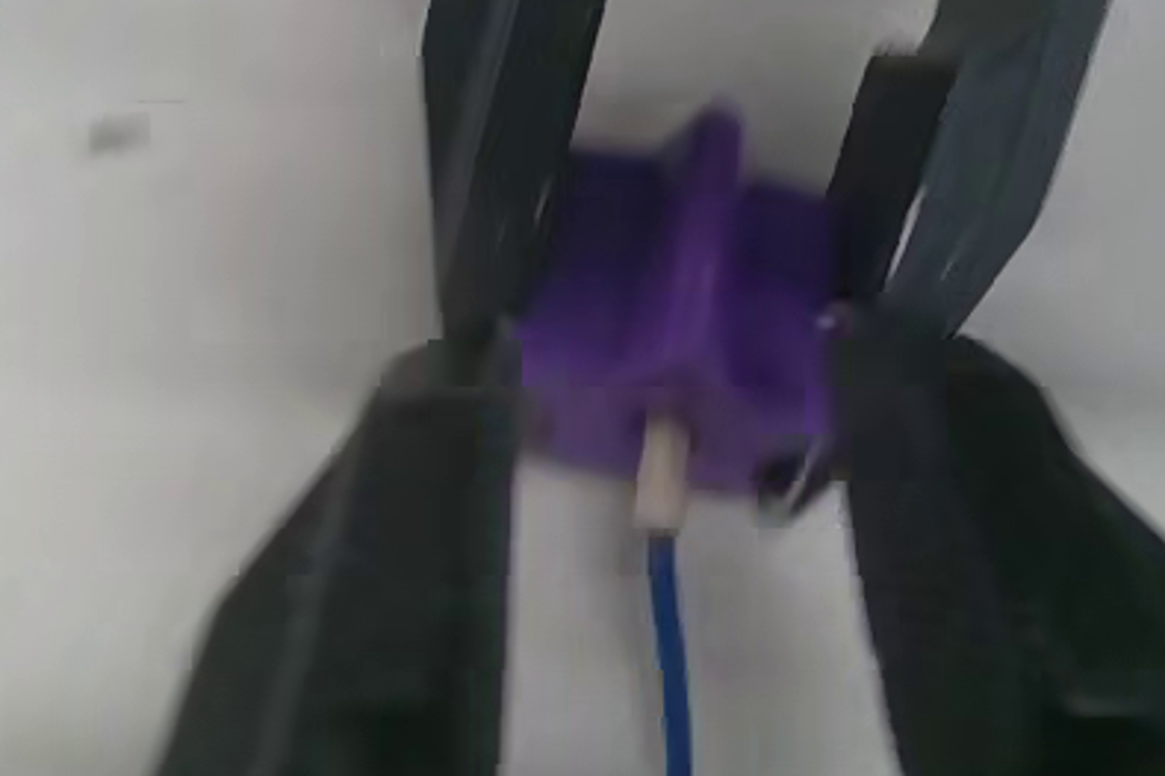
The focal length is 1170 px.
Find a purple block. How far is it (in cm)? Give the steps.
Location: (682, 296)
Endpoints: (539, 293), (828, 304)
Span in the image = √((828 − 539)² + (304 − 293)²) = 289 px
True span ≈ 2.7 cm
Depth = focal length × true span / span in the image = 1170 × 2.7 / 289 = 10.9 cm
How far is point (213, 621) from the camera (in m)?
0.07
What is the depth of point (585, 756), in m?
0.11
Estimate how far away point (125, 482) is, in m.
0.12
